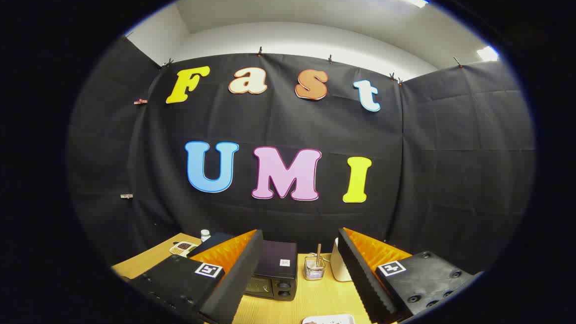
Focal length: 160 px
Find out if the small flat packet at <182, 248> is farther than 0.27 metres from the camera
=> Yes.
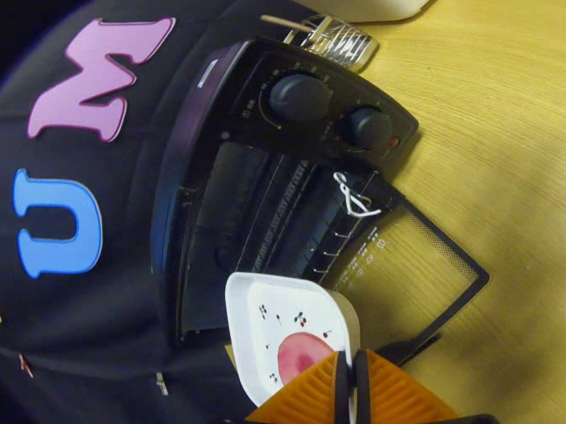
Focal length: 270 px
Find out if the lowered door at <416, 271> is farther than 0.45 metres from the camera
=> No.
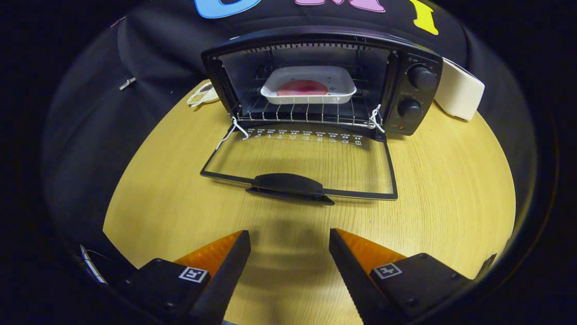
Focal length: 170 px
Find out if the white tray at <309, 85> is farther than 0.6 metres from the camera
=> No.
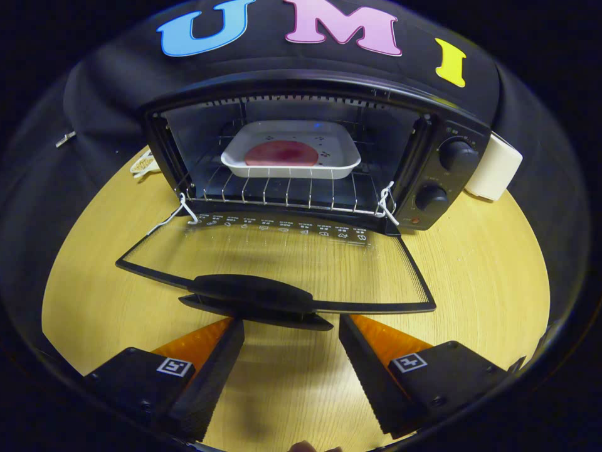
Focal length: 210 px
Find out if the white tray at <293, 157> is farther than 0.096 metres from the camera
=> Yes.
